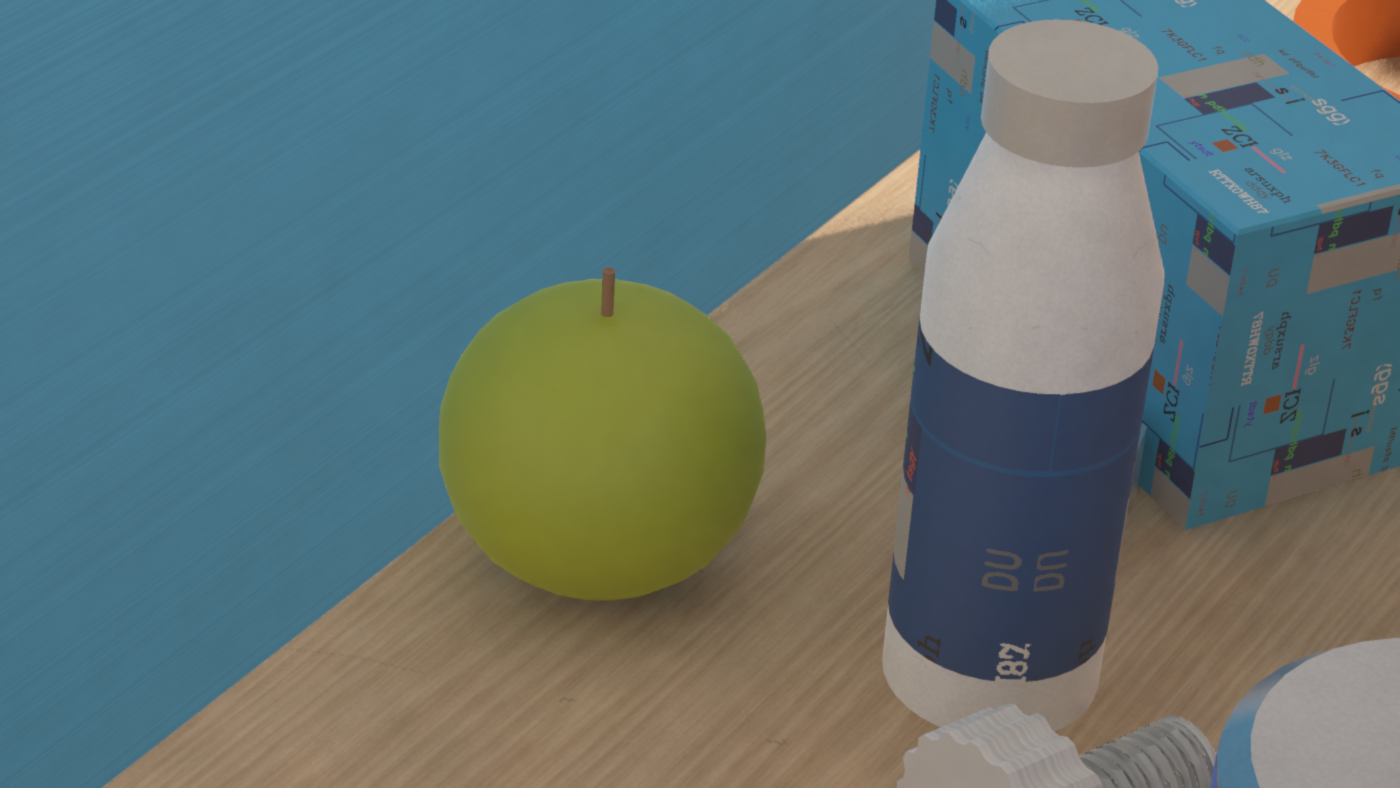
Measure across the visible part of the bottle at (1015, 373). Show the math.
Actual size ≈ 4.3 cm
Endpoints: (914, 362), (1146, 389)
Apparent size = √((1146 − 914)² + (389 − 362)²) = 234 px
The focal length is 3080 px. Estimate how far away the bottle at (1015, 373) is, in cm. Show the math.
Depth = focal length × actual size ÷ apparent size = 3080 × 4.3 ÷ 234 = 56.6 cm
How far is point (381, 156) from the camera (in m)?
1.182
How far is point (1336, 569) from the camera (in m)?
0.656
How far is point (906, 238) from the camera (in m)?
0.756
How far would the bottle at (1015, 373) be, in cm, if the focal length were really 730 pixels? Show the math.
Depth = focal length × actual size ÷ apparent size = 730 × 4.3 ÷ 234 = 13.4 cm
